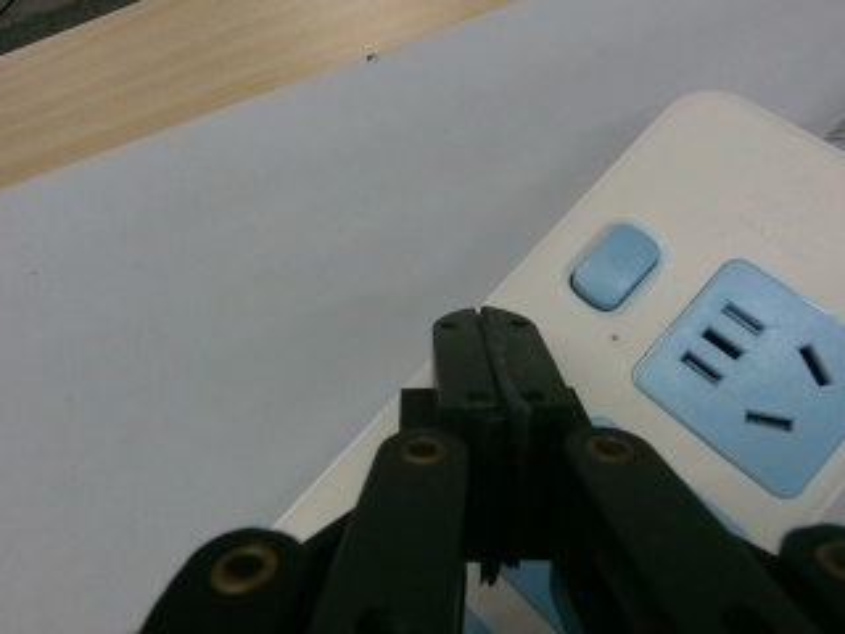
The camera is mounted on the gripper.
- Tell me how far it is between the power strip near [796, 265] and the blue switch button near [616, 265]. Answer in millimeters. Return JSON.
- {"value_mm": 34}
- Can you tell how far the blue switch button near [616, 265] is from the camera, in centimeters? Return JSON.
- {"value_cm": 11.4}
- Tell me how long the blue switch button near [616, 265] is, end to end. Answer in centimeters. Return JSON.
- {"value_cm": 1.9}
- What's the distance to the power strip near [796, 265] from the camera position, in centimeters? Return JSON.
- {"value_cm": 11.0}
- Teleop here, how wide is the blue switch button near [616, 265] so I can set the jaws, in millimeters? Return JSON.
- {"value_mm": 12}
